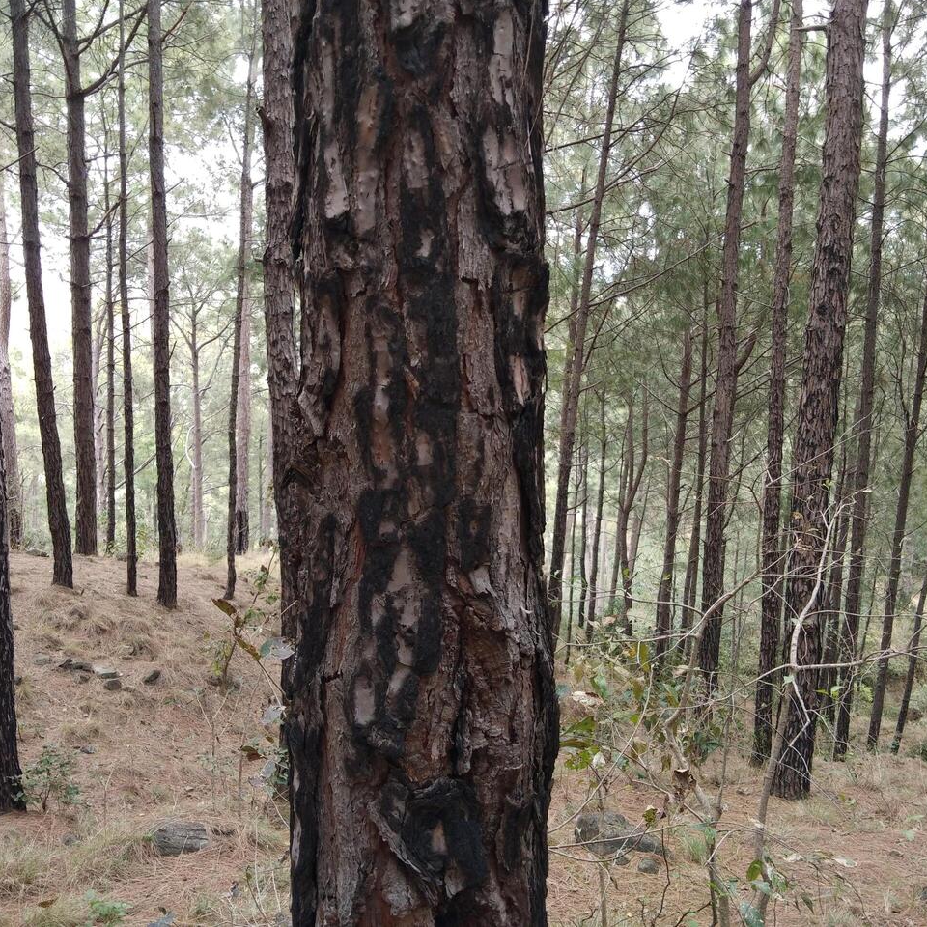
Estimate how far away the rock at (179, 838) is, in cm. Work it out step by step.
Edge pixels: (150, 843), (209, 831)
Actual size ≈ 34.2 cm
Apparent size = √((209 − 150)² + (843 − 831)²) = 60 px
Focal length ≈ 770 px
Depth = focal length × actual size ÷ apparent size = 770 × 34.2 ÷ 60 = 438.9 cm
